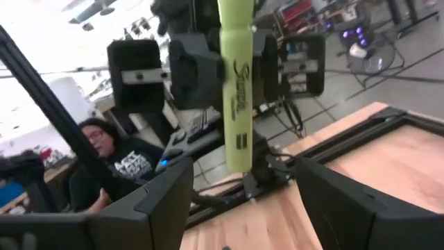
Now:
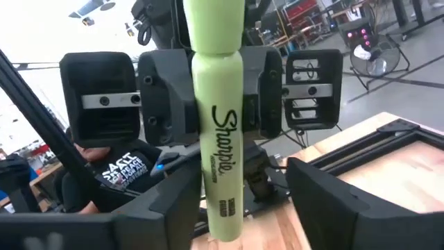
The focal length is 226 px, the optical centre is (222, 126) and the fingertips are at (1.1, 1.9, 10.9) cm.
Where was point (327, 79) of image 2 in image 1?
[313, 56]
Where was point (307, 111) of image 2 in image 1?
[299, 85]
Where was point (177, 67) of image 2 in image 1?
[200, 44]
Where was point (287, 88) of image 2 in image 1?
[282, 65]
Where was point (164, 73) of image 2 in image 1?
[187, 48]
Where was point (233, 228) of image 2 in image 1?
[245, 161]
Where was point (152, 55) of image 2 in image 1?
[179, 38]
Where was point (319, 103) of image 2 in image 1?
[308, 78]
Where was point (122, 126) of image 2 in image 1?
[150, 97]
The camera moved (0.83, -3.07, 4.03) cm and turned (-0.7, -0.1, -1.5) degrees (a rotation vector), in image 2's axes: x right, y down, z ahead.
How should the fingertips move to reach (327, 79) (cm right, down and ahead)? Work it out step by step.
Match in image 1: (313, 56)
Lens distortion: small
With the camera's turn undone = (313, 56) rotated by (0.7, 0.1, 1.5) degrees = (316, 55)
Parallax in y = 55 - 79 = -24 px
Pixels from centre = 55 - 126 = -71 px
Depth = (focal length * move down - pixels from centre * move ahead) / parallax = (226 * (-3.07) - (-71) * 4.03) / (-24) = (-693.82 - (-286.13)) / (-24) = -407.69 / (-24) = 17.0 cm
Right of the camera = (x - centre x) * depth / focal length = (327 - 222) * 17.0 / 226 = 7.9 cm
Down from the camera = (y - centre y) * depth / focal length = (79 - 126) * 17.0 / 226 = -3.5 cm
Offset = (right, down, depth) - fingertips = (7.9, -3.5, 17.0) - (1.1, 1.9, 10.9) = (6.8, -5.4, 6.1) cm
Is that point where the fingertips would close? no
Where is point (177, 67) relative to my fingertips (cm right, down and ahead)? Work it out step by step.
Match in image 1: (200, 44)
Lens distortion: small
With the camera's turn undone = (200, 44) rotated by (0.7, 0.1, 1.5) degrees = (202, 40)
Parallax in y = 40 - 67 = -27 px
Pixels from centre = 40 - 126 = -86 px
Depth = (focal length * move down - pixels from centre * move ahead) / parallax = (226 * (-3.07) - (-86) * 4.03) / (-27) = (-693.82 - (-346.58)) / (-27) = -347.24 / (-27) = 12.9 cm
Right of the camera = (x - centre x) * depth / focal length = (177 - 222) * 12.9 / 226 = -2.6 cm
Down from the camera = (y - centre y) * depth / focal length = (67 - 126) * 12.9 / 226 = -3.4 cm
Offset = (right, down, depth) - fingertips = (-2.6, -3.4, 12.9) - (1.1, 1.9, 10.9) = (-3.7, -5.3, 2.0) cm
Is that point where the fingertips would close? no
